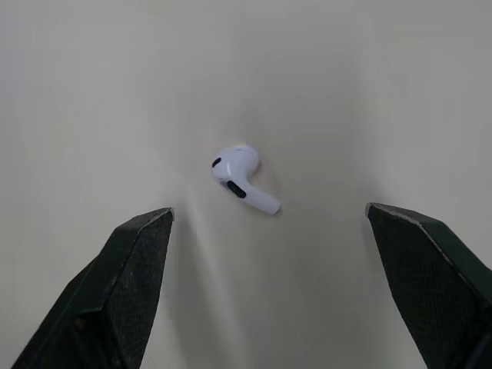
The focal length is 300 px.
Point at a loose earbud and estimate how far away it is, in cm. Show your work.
Location: (242, 177)
Endpoints: (228, 147), (254, 207)
Apparent size = √((254 - 228)² + (207 - 147)²) = 65 px
Actual size ≈ 2.6 cm
Distance = focal length · actual size / apparent size = 300 · 2.6 / 65 = 12.0 cm
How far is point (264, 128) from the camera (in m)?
0.12
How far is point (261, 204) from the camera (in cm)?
11.8
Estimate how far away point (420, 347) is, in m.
0.07
